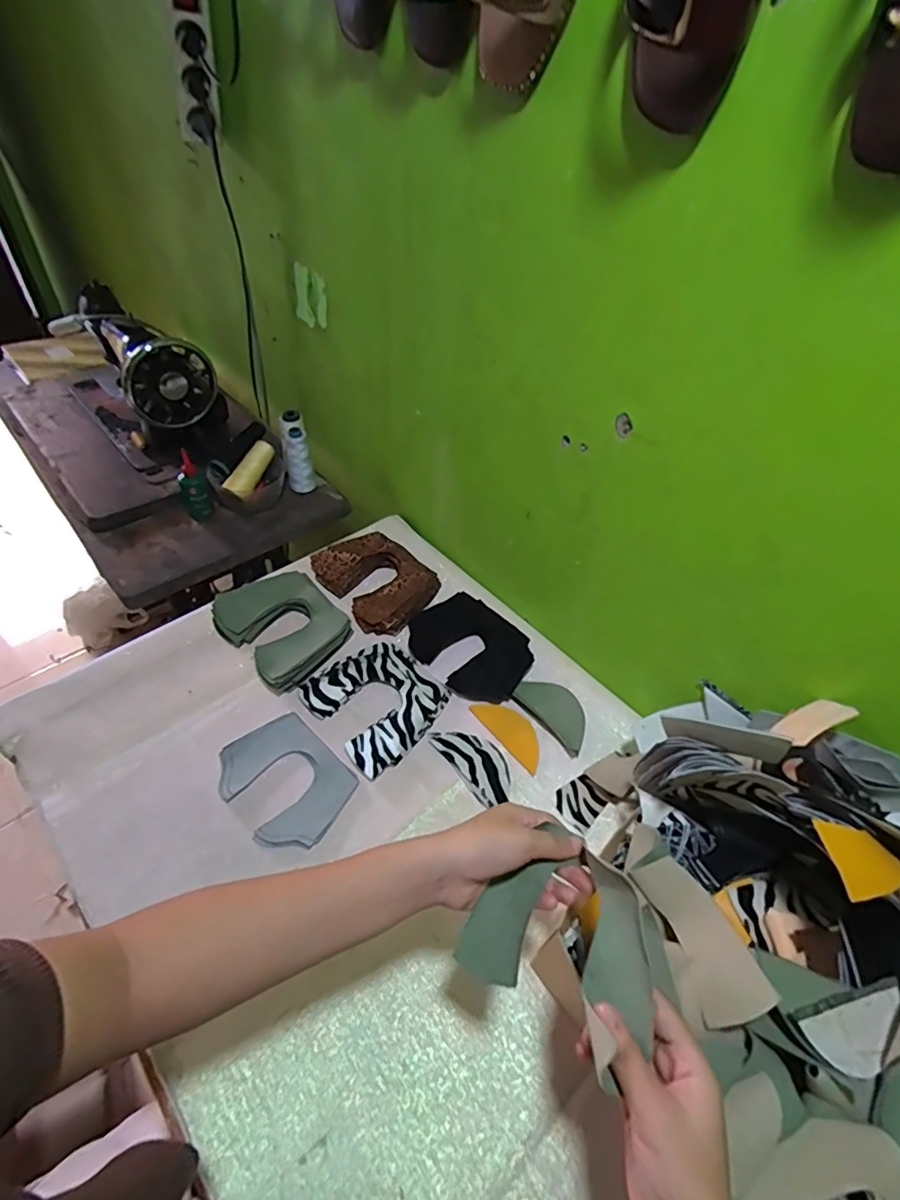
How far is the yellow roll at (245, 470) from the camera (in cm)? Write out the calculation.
Endpoints: (272, 445), (232, 495)
Actual span ≈ 10.7 cm
Apparent span = √((272 - 232)² + (495 - 445)²) = 64 px
Focal length ≈ 560 px
Depth = focal length × actual span / apparent span = 560 × 10.7 / 64 = 93.6 cm
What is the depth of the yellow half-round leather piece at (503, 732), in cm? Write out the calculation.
Endpoints: (471, 704), (536, 771)
Actual span ≈ 11.6 cm
Apparent span = √((536 - 471)² + (771 - 704)²) = 93 px
Depth = focal length × actual span / apparent span = 560 × 11.6 / 93 = 69.8 cm
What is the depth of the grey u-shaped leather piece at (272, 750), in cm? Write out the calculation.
Endpoints: (231, 742), (323, 837)
Actual span ≈ 14.9 cm
Apparent span = √((323 - 231)² + (837 - 742)²) = 132 px
Depth = focal length × actual span / apparent span = 560 × 14.9 / 132 = 63.2 cm
